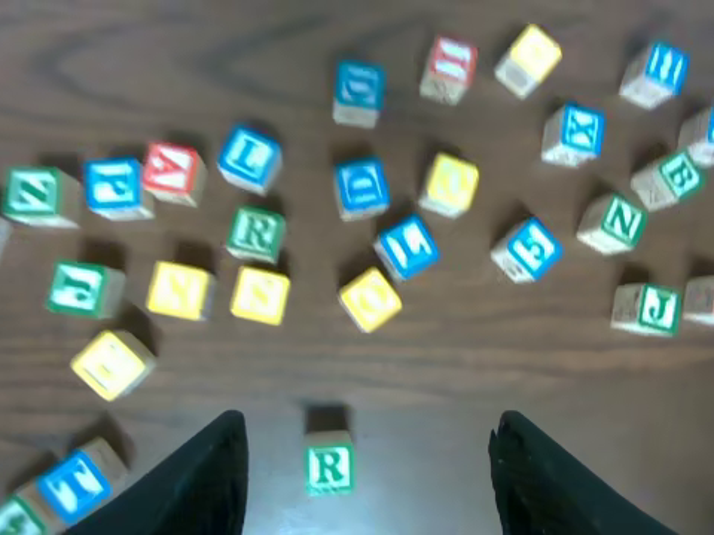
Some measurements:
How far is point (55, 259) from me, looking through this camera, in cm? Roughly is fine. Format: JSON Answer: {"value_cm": 32}
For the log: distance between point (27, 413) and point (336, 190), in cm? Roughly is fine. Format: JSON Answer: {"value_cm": 24}
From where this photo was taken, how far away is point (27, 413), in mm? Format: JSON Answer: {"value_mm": 305}
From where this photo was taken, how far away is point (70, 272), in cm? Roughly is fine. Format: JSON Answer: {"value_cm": 29}
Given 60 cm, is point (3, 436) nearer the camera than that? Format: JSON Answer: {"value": true}
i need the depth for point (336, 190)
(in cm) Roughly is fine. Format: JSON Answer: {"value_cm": 32}
